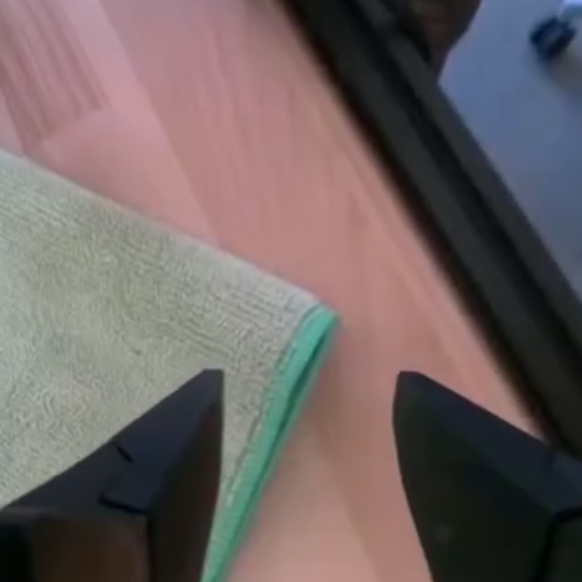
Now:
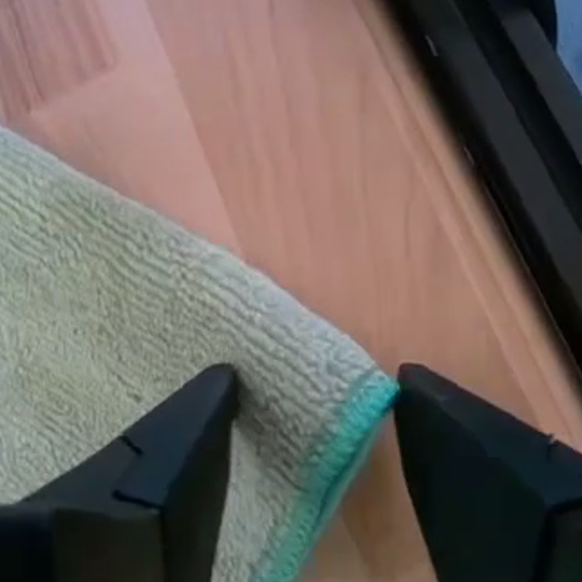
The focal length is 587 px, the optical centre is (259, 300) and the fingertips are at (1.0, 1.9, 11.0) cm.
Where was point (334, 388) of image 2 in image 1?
[289, 320]
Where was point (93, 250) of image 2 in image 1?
[102, 244]
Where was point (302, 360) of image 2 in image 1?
[265, 306]
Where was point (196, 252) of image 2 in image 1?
[180, 237]
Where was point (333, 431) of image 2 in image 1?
[292, 346]
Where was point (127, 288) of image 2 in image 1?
[128, 269]
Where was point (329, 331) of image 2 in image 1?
[283, 285]
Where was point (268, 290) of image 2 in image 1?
[236, 259]
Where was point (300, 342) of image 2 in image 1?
[262, 293]
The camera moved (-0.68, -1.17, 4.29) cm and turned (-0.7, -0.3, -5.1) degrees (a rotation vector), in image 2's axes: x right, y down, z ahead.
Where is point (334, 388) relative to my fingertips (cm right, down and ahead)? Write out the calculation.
Match in image 1: (289, 320)
Lens distortion: small
With the camera's turn undone = (289, 320) rotated by (0.7, 0.3, 5.1) degrees = (290, 316)
Parallax in y = 316 - 388 = -72 px
Pixels from centre = 316 - 300 = 16 px
Depth = (focal length · move down - pixels from centre · move ahead) / parallax = (587 · (-1.17) - 16 · 4.29) / (-72) = (-686.79 - 68.64) / (-72) = -755.43 / (-72) = 10.5 cm
Right of the camera = (x - centre x) · depth / focal length = (334 - 259) · 10.5 / 587 = 1.3 cm
Down from the camera = (y - centre y) · depth / focal length = (388 - 300) · 10.5 / 587 = 1.6 cm
Offset = (right, down, depth) - fingertips = (1.3, 1.6, 10.5) - (1.0, 1.9, 11.0) = (0.3, -0.3, -0.5) cm
Would the fingertips close on that exact spot? yes
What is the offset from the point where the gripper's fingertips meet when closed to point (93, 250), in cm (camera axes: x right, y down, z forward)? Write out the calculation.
Match in image 1: (102, 244)
Lens distortion: small
With the camera's turn undone = (102, 244) rotated by (0.7, 0.3, 5.1) degrees = (111, 223)
Parallax in y = 223 - 250 = -27 px
Pixels from centre = 223 - 300 = -77 px
Depth = (focal length · move down - pixels from centre · move ahead) / parallax = (587 · (-1.17) - (-77) · 4.29) / (-27) = (-686.79 - (-330.33)) / (-27) = -356.46 / (-27) = 13.2 cm
Right of the camera = (x - centre x) · depth / focal length = (93 - 259) · 13.2 / 587 = -3.7 cm
Down from the camera = (y - centre y) · depth / focal length = (250 - 300) · 13.2 / 587 = -1.1 cm
Offset = (right, down, depth) - fingertips = (-3.7, -1.1, 13.2) - (1.0, 1.9, 11.0) = (-4.7, -3.0, 2.2) cm
Would the fingertips close on that exact spot? no
